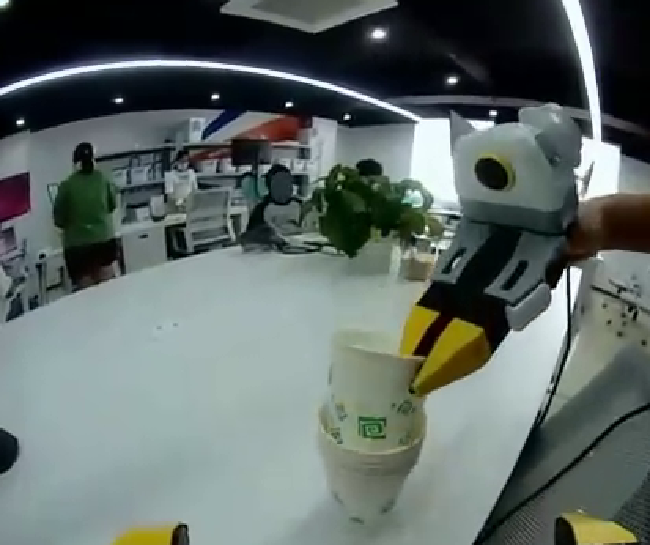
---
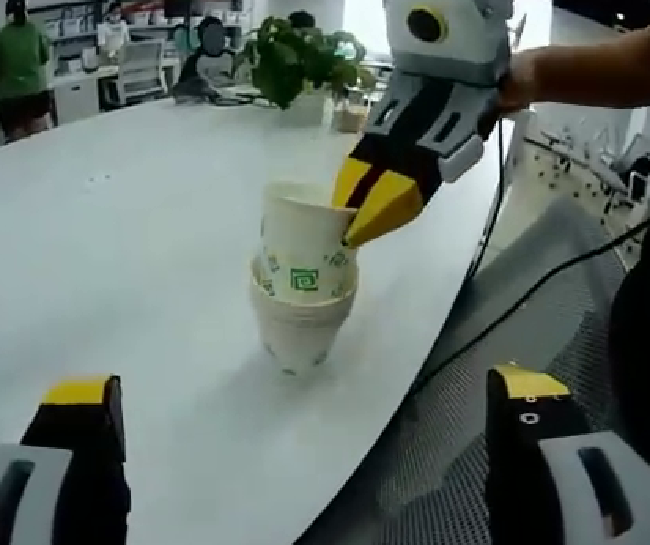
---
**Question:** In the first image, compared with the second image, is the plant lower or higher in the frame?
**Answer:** lower

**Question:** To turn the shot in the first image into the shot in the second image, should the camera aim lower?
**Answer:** yes

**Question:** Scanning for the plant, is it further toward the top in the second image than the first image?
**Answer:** yes

